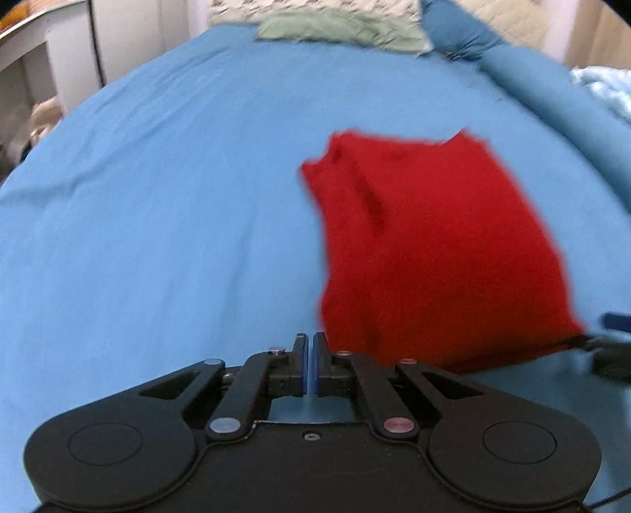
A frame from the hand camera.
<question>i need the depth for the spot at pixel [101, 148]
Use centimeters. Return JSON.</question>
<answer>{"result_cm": 28.9}</answer>
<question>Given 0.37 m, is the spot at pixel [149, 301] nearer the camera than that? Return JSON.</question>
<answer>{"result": true}</answer>
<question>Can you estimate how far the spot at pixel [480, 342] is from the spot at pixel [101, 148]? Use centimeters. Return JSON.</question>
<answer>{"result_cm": 45.0}</answer>
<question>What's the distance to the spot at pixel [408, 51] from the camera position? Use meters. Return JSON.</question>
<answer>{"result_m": 0.791}</answer>
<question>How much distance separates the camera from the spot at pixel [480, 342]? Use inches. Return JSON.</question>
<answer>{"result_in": 5.0}</answer>
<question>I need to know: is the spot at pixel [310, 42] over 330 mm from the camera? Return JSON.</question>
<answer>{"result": true}</answer>
